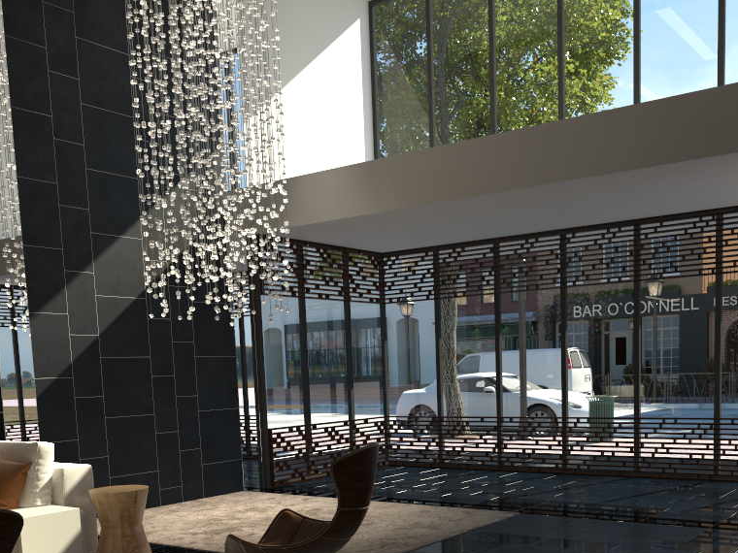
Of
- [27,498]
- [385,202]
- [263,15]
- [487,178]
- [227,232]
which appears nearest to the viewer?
[27,498]

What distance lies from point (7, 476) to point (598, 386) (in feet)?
20.6

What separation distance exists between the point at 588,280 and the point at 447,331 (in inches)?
78.1

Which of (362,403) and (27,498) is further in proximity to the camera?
(362,403)

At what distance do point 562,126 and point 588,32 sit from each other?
292 cm

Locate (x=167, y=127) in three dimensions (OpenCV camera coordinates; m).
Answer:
(-1.67, -1.19, 7.55)

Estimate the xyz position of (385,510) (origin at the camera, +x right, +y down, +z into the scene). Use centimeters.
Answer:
(14, 208, 732)

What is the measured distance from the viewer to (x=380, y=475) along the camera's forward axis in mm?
9959

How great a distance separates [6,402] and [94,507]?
1.93 meters

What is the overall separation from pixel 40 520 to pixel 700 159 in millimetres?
5378

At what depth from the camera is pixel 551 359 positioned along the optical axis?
974 cm

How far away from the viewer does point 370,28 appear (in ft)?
38.3

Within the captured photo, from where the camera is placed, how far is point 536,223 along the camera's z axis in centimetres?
934

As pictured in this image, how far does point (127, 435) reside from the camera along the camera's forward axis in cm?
797

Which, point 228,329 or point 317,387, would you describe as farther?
point 317,387

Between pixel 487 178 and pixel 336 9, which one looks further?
pixel 336 9

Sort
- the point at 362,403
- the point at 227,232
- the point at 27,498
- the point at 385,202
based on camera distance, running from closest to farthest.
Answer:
the point at 27,498 < the point at 227,232 < the point at 385,202 < the point at 362,403

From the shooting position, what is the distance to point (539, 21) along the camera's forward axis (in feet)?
33.5

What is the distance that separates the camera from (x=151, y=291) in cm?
766

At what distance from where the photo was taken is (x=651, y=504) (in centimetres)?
711

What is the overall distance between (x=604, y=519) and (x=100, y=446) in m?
4.58

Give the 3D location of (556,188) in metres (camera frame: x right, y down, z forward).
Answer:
(1.64, -0.75, 7.59)

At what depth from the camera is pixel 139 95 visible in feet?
28.4
